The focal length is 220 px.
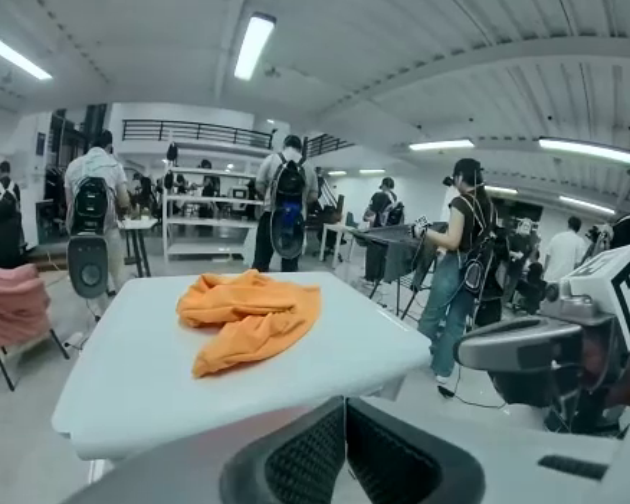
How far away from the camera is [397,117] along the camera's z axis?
130.29 inches

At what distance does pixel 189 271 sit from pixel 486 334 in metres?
3.349

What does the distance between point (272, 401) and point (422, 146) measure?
4214 millimetres

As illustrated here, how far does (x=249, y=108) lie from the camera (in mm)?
3860

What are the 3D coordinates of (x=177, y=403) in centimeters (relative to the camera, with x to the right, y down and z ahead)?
(-21.1, 21.2, 24.8)

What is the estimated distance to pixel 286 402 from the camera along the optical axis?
0.289 meters

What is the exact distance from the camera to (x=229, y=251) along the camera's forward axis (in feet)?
11.631

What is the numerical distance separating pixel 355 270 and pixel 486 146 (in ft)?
10.743

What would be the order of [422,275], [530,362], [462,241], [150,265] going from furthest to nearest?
[150,265], [422,275], [462,241], [530,362]

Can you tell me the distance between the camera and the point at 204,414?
0.791 ft

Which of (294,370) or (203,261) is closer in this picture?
(294,370)

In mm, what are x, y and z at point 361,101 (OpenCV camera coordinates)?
(634, -2273, 2972)

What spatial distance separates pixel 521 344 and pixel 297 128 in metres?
4.804

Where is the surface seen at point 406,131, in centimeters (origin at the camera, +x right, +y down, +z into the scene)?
(168.5, -238.7, 383.3)

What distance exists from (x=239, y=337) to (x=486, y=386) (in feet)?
6.370

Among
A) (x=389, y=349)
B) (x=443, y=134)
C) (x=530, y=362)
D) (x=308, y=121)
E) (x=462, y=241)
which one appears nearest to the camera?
(x=530, y=362)

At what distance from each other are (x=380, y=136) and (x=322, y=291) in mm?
4746

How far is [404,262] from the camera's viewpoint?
4.726 ft

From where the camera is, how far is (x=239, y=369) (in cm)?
34.1

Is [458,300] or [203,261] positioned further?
[203,261]

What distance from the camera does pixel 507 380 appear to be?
12.2cm

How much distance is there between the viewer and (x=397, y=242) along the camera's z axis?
1377 mm
